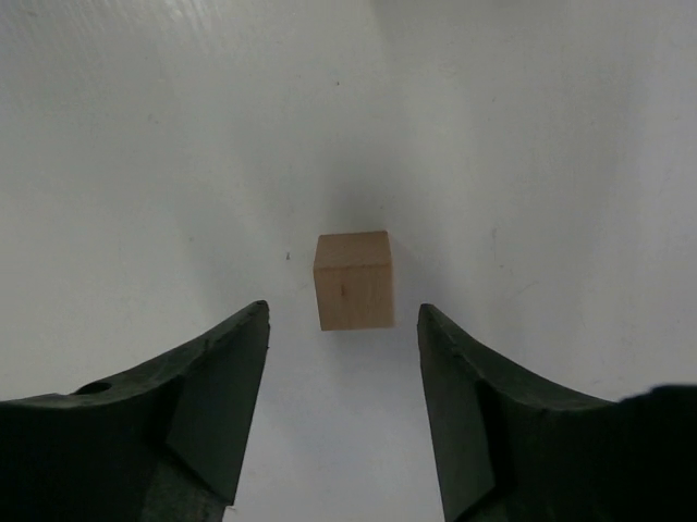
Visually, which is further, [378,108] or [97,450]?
[378,108]

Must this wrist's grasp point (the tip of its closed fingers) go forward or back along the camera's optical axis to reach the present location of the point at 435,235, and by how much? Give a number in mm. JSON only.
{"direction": "forward", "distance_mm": 34}

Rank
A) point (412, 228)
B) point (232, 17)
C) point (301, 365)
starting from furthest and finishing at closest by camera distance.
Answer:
point (301, 365), point (412, 228), point (232, 17)

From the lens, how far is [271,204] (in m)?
0.176

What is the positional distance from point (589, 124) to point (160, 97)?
0.524ft

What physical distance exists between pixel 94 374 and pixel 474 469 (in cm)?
21.7

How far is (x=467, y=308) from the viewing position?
20.2 cm

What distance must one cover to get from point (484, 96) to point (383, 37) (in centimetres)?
4.2

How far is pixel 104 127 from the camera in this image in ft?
0.525

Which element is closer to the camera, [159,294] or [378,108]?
[378,108]

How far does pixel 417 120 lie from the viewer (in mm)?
160

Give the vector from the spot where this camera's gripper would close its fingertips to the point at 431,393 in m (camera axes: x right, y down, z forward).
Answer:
(0.026, 0.019, -0.031)

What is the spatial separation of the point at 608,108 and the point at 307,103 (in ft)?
0.366

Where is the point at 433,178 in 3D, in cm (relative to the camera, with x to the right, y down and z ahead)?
(3.0, -3.2, 17.1)

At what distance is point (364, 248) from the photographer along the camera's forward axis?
168 mm

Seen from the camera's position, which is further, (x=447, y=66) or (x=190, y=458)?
(x=447, y=66)

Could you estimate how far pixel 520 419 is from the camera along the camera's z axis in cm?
5.4

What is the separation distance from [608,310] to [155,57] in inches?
8.67

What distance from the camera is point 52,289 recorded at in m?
0.195

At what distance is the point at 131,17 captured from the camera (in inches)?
5.61

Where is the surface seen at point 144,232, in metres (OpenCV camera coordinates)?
(-0.091, -0.011, 0.181)

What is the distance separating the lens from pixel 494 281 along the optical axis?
7.67 inches

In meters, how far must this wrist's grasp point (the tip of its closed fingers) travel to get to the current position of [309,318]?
0.058

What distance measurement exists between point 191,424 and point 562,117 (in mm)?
158

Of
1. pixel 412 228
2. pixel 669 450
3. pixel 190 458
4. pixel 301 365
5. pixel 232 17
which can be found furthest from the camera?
pixel 301 365

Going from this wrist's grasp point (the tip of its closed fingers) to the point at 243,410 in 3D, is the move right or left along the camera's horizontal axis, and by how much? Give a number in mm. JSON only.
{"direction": "left", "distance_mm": 26}

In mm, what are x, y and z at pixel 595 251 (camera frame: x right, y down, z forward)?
(105, -3, 188)
